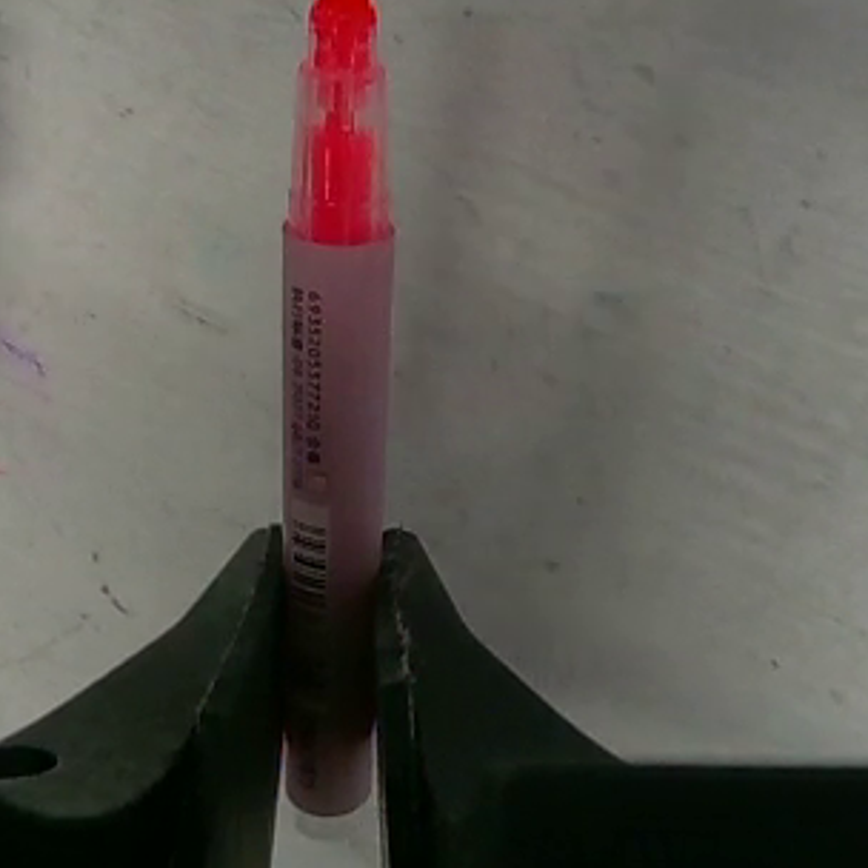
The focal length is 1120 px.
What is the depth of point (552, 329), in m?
0.148
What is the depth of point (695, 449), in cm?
14.7
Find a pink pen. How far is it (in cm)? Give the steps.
Position in the image: (341, 232)
Endpoints: (284, 376), (386, 376)
Apparent size = 386 - 284 = 102 px
Real size ≈ 1.0 cm
Distance from the camera = focal length * real size / apparent size = 1120 * 1.0 / 102 = 11.0 cm
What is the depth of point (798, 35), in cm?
12.7
